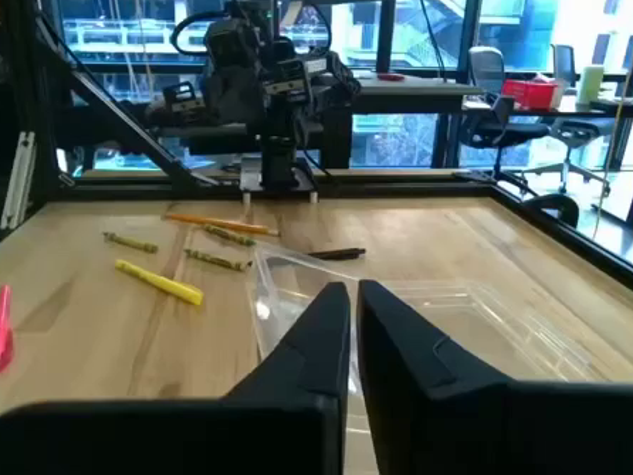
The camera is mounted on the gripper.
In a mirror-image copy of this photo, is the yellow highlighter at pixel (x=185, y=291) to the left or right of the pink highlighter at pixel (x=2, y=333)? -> left
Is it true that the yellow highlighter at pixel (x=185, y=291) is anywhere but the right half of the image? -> yes
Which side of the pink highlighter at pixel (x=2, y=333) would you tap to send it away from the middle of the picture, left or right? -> right
